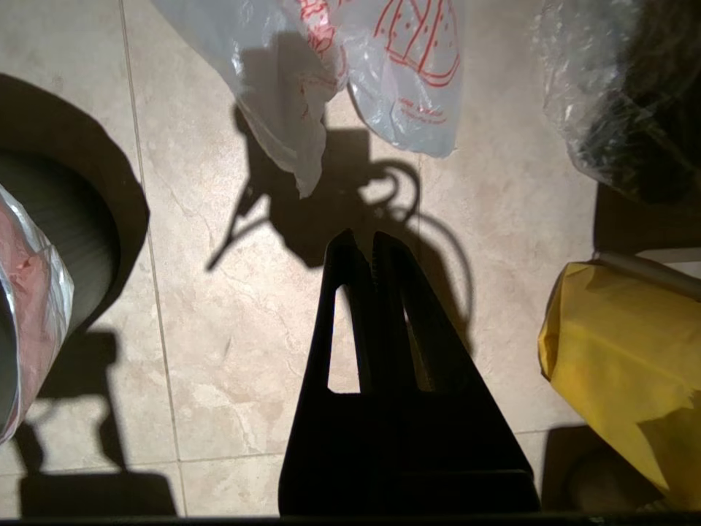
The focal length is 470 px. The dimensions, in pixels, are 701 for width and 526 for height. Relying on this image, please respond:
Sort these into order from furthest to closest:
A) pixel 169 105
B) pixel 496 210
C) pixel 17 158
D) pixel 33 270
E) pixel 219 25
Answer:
1. pixel 496 210
2. pixel 169 105
3. pixel 17 158
4. pixel 219 25
5. pixel 33 270

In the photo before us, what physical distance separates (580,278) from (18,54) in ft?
2.116

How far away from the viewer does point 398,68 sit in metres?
0.419

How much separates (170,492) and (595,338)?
540 mm

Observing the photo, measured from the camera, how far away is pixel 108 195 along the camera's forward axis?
494 mm

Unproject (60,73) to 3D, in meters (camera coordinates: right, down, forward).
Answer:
(-0.293, -0.192, 0.461)

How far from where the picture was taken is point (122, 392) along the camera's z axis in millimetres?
549

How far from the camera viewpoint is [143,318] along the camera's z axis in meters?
0.531

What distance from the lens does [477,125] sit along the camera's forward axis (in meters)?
0.527

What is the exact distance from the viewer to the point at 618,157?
521 millimetres

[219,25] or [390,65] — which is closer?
[219,25]

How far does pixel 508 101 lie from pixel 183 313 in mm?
437

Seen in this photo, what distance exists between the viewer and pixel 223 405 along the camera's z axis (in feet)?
1.860

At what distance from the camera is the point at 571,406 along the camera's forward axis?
0.581 m

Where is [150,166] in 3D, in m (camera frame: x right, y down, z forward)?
(-0.214, -0.103, 0.493)

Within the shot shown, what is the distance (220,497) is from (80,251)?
378 millimetres

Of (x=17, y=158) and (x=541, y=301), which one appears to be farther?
(x=541, y=301)

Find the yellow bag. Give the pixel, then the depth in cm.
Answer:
(675, 380), 43.7 cm
